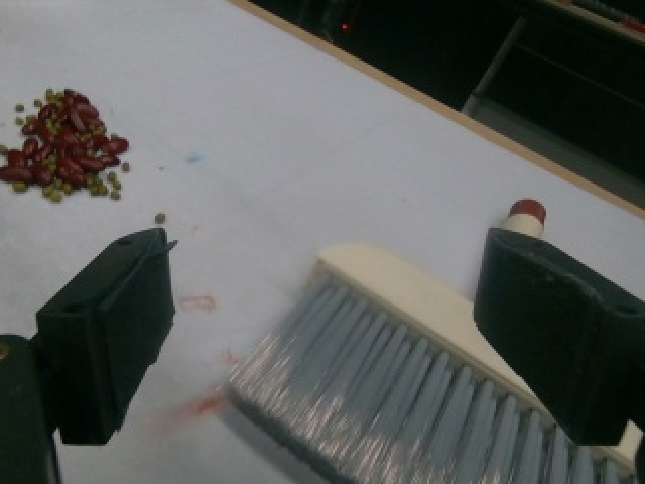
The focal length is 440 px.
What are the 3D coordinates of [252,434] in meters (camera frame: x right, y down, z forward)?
(-0.024, 0.066, 0.148)

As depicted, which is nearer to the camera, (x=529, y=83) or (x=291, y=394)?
(x=291, y=394)

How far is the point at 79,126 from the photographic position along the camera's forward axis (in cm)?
22.9

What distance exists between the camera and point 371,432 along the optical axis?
0.155 meters

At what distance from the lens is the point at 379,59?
185.2 centimetres

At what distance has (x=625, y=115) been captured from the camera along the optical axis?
4.730 ft

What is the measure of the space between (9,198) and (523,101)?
168.1 cm

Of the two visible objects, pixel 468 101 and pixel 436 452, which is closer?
pixel 436 452

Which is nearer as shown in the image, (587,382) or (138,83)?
(587,382)

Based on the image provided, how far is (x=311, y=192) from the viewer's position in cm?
26.6

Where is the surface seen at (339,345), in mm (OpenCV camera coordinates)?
(7, 42, 179)

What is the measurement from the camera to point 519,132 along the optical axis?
1.618 meters

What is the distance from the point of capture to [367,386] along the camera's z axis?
0.168 m

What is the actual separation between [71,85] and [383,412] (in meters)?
0.264

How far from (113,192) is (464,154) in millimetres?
293

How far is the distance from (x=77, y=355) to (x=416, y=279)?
176 mm

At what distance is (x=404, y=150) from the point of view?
1.158 feet

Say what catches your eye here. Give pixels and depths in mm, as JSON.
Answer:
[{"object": "beans", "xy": [59, 144], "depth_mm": 214}]
